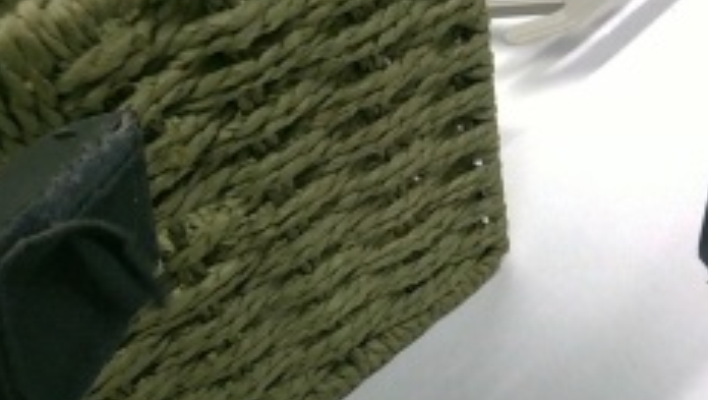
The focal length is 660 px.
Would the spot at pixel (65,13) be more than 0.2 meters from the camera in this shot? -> No.
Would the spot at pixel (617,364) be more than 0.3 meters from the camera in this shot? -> No.
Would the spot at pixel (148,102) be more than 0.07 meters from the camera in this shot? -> Yes.
